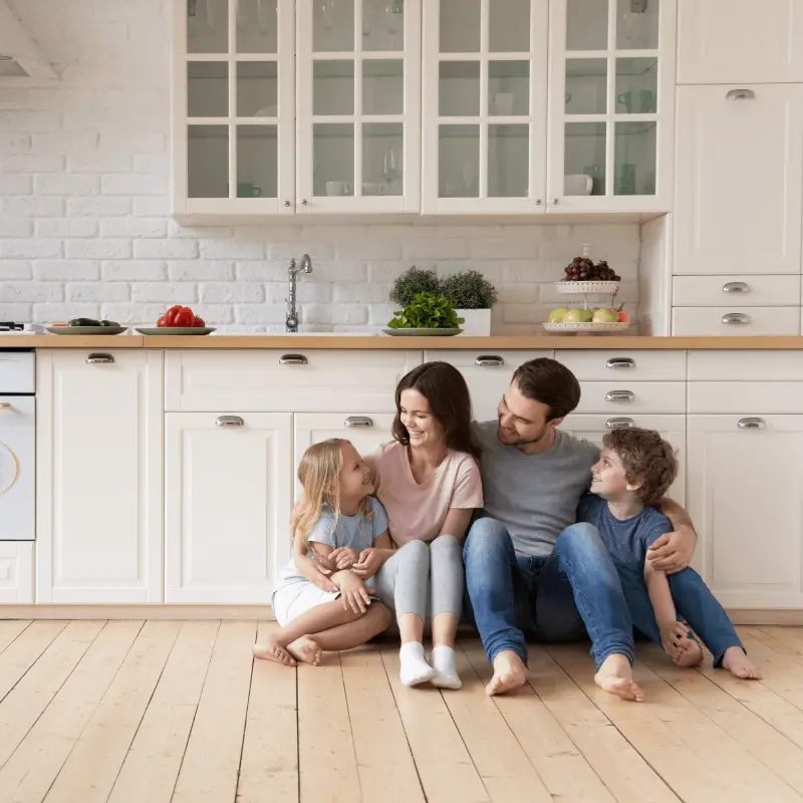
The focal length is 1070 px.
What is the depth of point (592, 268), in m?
3.561
